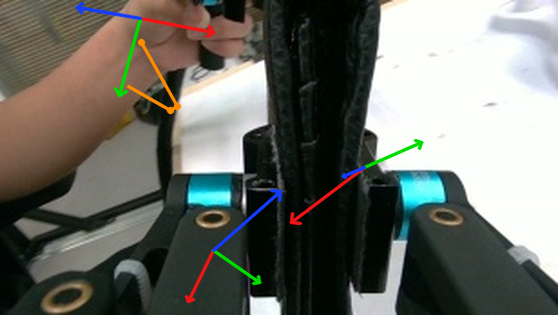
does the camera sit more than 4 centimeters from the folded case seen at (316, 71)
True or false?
True

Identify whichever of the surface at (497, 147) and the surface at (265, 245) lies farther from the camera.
The surface at (497, 147)

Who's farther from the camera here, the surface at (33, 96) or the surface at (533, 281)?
The surface at (33, 96)

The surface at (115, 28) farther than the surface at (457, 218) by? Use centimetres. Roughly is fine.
Approximately 30 centimeters

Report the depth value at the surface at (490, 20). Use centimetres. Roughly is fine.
Approximately 42 centimeters

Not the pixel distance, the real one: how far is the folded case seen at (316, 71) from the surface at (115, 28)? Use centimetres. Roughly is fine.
Approximately 35 centimeters

